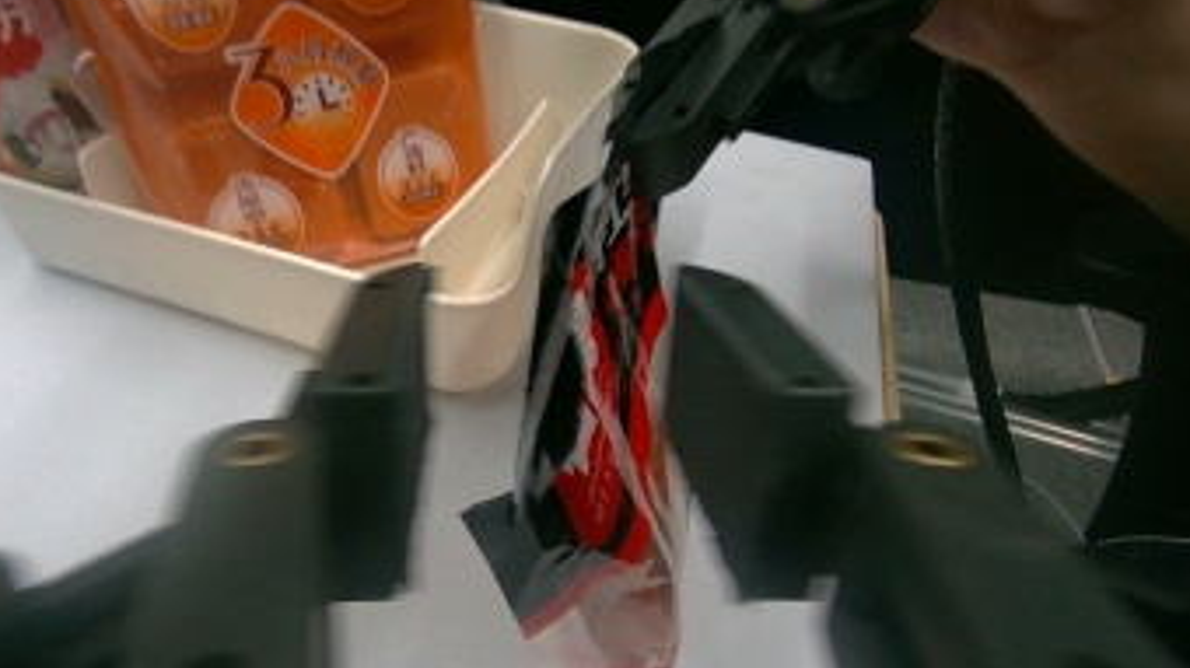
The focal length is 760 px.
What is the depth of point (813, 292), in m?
0.34
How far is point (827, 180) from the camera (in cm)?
41.8
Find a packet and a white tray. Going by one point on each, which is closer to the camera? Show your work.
Packet: at (285, 57), depth: about 26.9 cm
White tray: at (551, 57), depth: about 31.3 cm
Compare the depths: 26.9 < 31.3
Closer to the camera: packet
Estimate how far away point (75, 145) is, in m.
0.28
